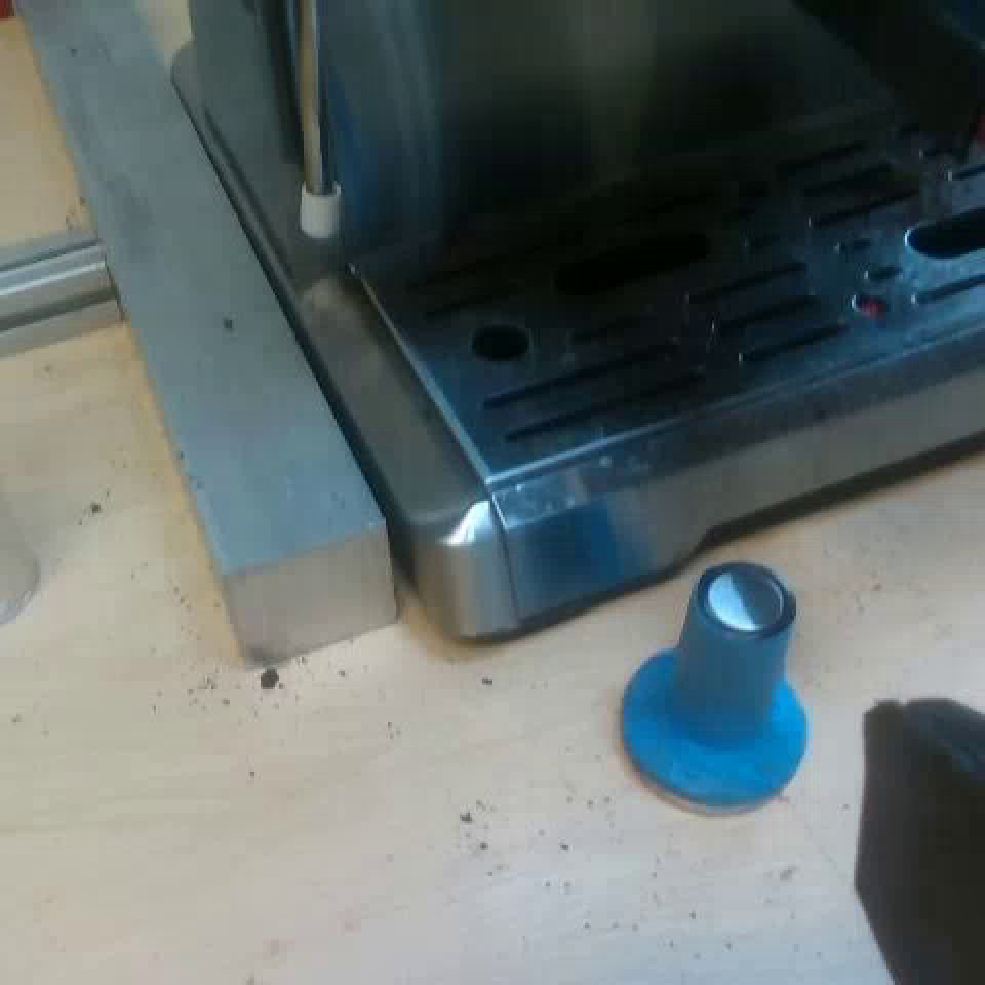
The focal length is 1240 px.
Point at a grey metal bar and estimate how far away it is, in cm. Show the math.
Location: (206, 329)
Endpoints: (136, 336), (270, 290)
Size in the image = sqrt((270 - 136)**2 + (336 - 290)**2) = 142 px
Real size ~ 4.8 cm
Depth = focal length * real size / size in the image = 1240 * 4.8 / 142 = 41.9 cm
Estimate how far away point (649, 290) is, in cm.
40.4
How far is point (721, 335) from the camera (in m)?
0.387
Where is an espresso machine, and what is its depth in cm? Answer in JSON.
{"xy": [657, 308], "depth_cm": 39.8}
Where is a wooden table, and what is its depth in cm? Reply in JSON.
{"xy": [288, 821], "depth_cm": 35.1}
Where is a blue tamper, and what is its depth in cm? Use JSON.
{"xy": [715, 688], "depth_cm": 32.1}
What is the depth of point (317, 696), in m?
0.378
